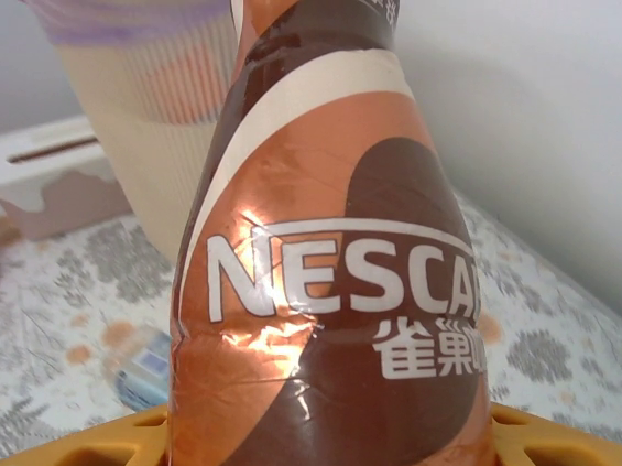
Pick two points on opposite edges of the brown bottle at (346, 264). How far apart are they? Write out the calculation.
Actual span ≈ 4.8 cm
Edges: (179, 264), (473, 264)
Apparent span = 473 - 179 = 294 px
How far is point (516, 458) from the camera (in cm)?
6.6
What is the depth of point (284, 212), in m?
0.061
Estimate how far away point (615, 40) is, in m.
0.408
